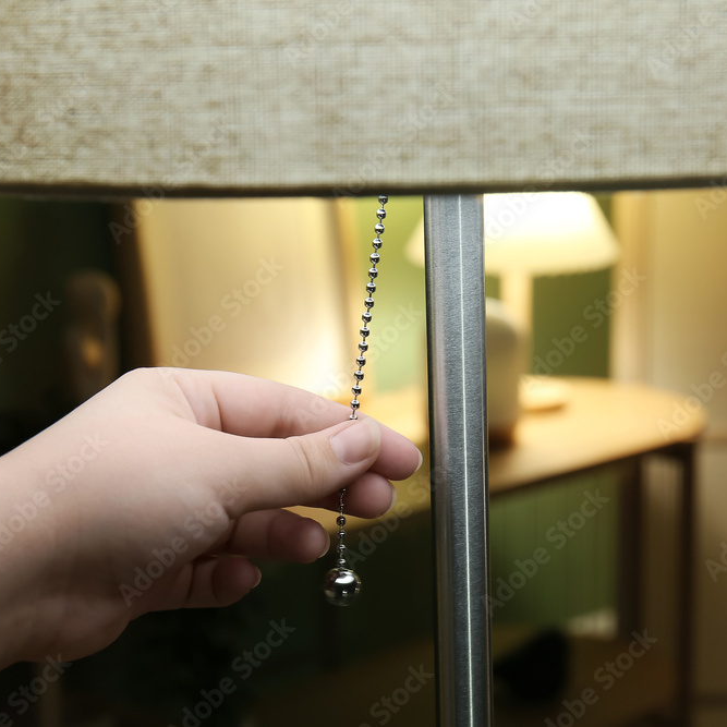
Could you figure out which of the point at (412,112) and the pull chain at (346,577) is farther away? The pull chain at (346,577)
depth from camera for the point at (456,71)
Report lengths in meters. 0.300 metres
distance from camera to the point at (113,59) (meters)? 0.308 metres
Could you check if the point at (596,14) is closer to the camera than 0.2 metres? No
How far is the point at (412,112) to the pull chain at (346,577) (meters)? 0.189 metres
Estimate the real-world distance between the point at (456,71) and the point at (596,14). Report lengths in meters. 0.033 metres
